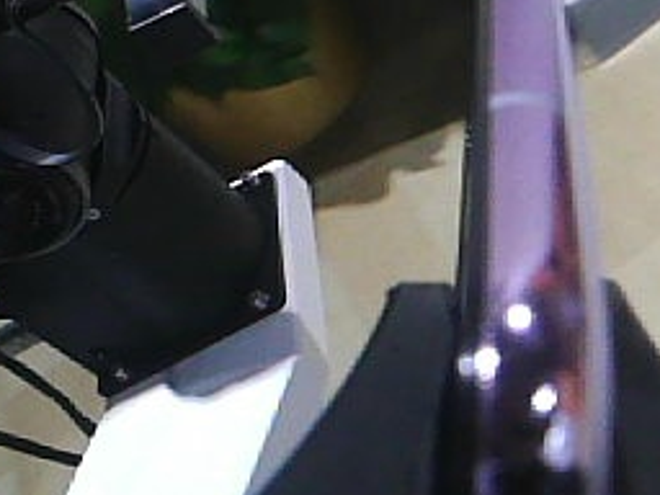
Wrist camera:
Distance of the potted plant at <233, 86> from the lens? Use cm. 155.4 cm
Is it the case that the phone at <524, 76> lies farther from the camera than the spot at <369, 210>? no
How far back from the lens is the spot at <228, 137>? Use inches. 71.6 in
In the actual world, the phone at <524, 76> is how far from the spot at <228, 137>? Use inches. 67.6 in
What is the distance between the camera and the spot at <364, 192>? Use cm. 171.2 cm
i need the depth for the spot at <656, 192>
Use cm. 145.0 cm
